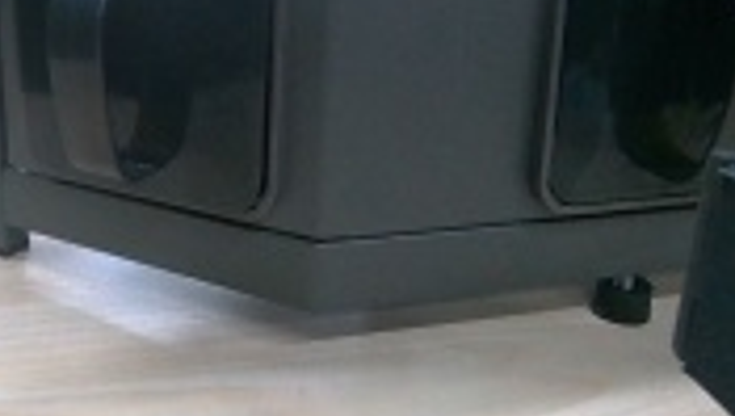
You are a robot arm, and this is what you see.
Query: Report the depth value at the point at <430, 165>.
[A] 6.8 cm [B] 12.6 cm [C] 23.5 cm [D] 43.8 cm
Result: [C] 23.5 cm
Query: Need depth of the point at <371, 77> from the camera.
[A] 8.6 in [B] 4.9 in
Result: [A] 8.6 in
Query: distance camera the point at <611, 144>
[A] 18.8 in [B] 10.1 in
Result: [B] 10.1 in
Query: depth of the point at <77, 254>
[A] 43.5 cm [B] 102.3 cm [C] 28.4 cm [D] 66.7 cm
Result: [C] 28.4 cm
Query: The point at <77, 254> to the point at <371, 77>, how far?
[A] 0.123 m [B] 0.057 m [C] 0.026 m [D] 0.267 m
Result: [A] 0.123 m
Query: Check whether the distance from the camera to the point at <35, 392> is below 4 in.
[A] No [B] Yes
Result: [A] No
